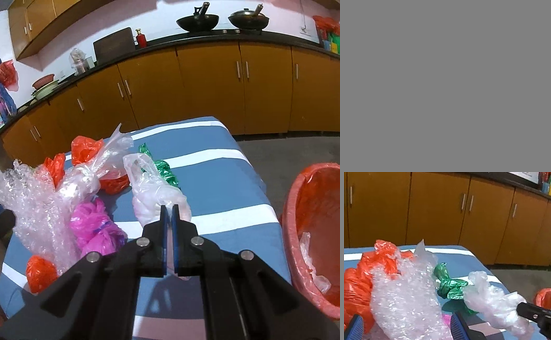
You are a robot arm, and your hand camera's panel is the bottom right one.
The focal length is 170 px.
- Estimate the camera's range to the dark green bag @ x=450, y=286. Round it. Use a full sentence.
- The dark green bag @ x=450, y=286 has a depth from the camera of 13 inches.
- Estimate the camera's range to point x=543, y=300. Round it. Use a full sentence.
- Point x=543, y=300 has a depth from the camera of 17 inches.
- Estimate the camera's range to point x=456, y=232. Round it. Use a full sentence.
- Point x=456, y=232 has a depth from the camera of 48 inches.
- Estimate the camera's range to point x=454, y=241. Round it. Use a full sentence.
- Point x=454, y=241 has a depth from the camera of 49 inches.
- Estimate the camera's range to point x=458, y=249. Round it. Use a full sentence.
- Point x=458, y=249 has a depth from the camera of 21 inches.
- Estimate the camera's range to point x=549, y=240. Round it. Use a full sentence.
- Point x=549, y=240 has a depth from the camera of 60 inches.
